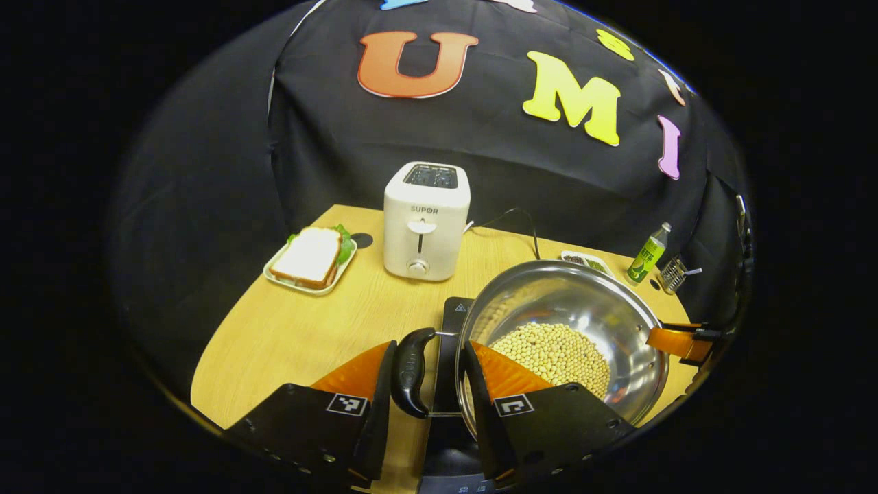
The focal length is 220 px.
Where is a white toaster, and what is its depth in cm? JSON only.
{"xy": [428, 187], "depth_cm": 28.7}
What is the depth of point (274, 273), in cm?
25.6
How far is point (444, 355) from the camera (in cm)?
19.9
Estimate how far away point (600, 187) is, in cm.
52.0
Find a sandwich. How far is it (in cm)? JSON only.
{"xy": [312, 258], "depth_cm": 28.7}
